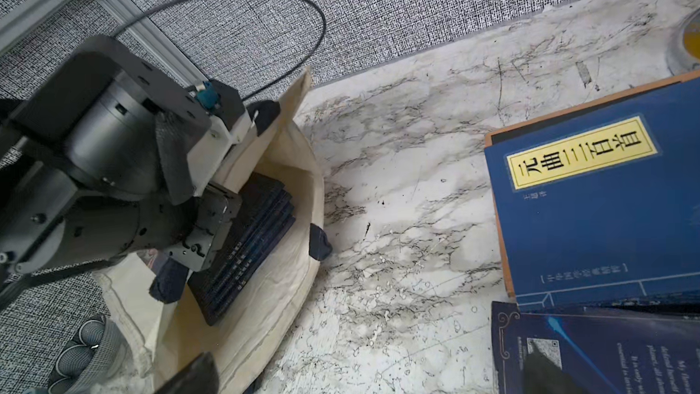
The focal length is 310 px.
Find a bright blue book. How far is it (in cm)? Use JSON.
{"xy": [663, 191], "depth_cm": 20.4}
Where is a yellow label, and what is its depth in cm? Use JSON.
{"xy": [620, 142], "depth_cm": 22.8}
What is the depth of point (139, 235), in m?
0.214
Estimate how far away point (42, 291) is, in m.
0.674
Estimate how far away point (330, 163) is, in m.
0.551
